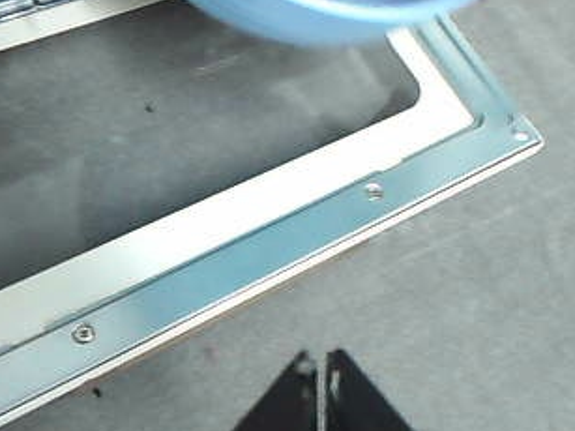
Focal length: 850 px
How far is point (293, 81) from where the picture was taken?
Depth: 15.5 in.
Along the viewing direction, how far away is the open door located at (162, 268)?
Around 11.7 in.
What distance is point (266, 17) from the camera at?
It's about 9.4 in away.
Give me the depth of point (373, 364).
13.6 in, roughly.
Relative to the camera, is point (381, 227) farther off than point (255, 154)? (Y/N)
N
